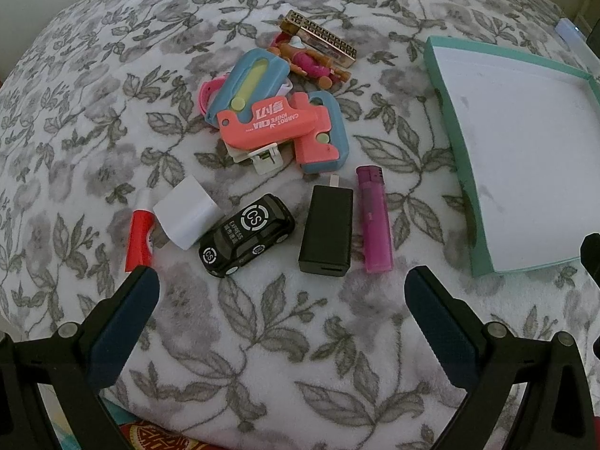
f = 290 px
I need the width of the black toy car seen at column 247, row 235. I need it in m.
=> 0.034
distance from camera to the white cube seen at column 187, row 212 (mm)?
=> 198
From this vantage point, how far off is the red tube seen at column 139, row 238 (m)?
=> 0.202
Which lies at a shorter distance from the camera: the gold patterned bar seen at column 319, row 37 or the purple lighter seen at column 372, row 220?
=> purple lighter
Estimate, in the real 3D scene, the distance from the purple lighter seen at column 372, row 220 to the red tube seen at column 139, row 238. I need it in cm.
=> 17.3
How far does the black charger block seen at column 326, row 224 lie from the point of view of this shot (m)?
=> 0.171
